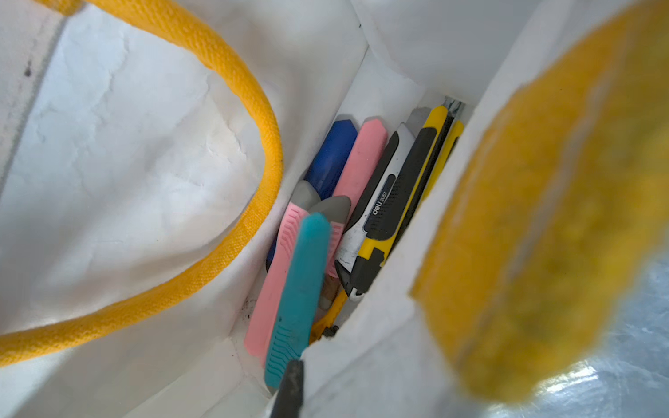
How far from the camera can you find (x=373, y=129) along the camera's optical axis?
0.709 feet

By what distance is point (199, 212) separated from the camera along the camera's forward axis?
6.69 inches

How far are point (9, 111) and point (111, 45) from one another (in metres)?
0.035

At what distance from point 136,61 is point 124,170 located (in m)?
0.046

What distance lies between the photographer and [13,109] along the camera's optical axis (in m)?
0.079

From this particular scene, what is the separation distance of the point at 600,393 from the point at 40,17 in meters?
0.346

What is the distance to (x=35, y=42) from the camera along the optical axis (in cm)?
7.3

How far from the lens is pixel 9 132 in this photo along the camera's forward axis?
8.2cm

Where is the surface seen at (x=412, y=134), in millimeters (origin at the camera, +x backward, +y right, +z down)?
(-206, 51, -47)

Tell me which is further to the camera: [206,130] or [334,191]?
[334,191]

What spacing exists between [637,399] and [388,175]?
217mm

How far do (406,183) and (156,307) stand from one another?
0.173 m

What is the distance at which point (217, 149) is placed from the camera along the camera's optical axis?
156 mm

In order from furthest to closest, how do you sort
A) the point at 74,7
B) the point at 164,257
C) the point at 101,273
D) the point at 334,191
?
the point at 334,191
the point at 164,257
the point at 101,273
the point at 74,7

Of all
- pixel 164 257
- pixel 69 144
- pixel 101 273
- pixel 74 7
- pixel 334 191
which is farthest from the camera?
pixel 334 191

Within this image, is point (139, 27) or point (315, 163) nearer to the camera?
point (139, 27)

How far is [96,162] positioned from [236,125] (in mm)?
65

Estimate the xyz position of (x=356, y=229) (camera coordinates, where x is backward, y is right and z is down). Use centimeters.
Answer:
(-21.2, 1.4, 1.3)

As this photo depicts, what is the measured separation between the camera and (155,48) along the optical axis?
99 mm

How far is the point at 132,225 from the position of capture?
0.143 meters

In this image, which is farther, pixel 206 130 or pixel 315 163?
pixel 315 163

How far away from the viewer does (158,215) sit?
151mm

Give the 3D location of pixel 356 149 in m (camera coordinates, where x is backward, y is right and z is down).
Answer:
(-0.221, 0.014, -0.041)
